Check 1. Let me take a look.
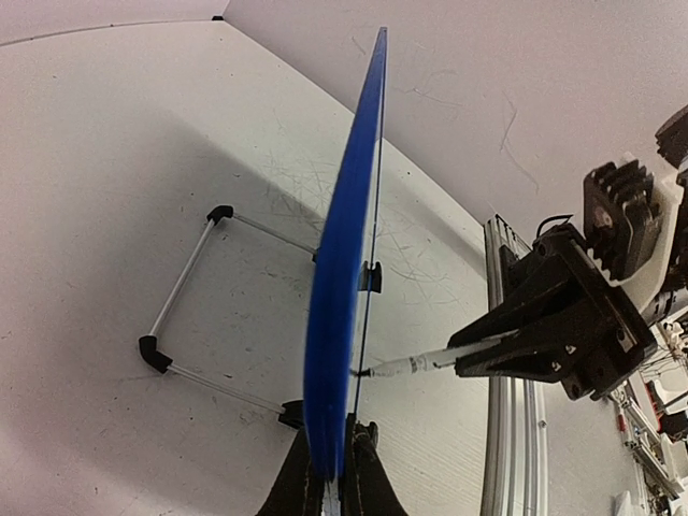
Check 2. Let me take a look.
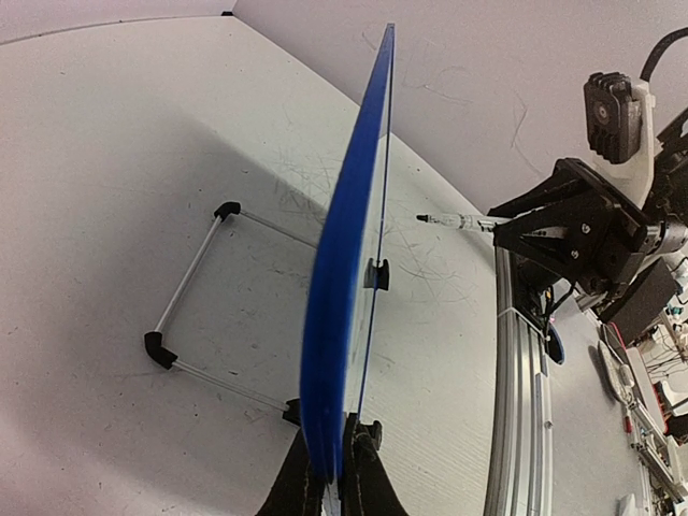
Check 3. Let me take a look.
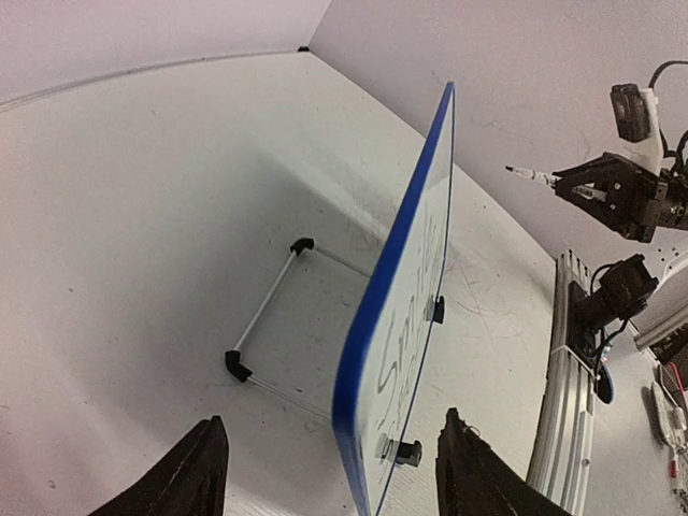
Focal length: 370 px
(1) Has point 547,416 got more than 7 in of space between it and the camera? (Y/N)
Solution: Y
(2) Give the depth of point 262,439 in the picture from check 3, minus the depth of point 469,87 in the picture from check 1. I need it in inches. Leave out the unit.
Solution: -15.1
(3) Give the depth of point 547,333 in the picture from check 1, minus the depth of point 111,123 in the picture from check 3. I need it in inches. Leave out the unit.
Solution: -7.2
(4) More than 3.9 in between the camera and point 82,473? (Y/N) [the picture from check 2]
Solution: Y
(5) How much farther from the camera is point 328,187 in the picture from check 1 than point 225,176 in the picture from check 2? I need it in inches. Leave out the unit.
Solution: 4.3
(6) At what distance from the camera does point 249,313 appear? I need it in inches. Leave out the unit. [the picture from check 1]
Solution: 10.6
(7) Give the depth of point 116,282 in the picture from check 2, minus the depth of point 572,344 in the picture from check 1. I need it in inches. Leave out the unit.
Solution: 2.2
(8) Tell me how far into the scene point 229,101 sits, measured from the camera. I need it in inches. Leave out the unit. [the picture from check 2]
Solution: 16.8
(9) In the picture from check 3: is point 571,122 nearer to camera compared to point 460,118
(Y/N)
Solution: Y
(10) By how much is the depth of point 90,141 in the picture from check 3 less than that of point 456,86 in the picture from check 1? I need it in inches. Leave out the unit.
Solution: 12.0
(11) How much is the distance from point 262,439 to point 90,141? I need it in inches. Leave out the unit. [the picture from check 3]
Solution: 13.3
